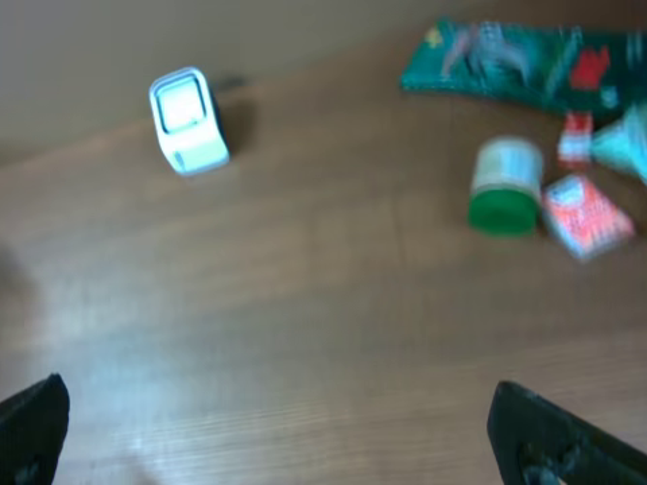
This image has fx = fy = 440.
Q: Would you be wrong to say the lid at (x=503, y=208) is in neither the centre nor the right of the picture? Format: JSON
A: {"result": "yes"}
Q: If this photo were rotated 180 degrees, which would then sit nearer the bottom edge, the lid or the packet at (x=566, y=69)? Format: JSON
A: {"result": "the packet"}
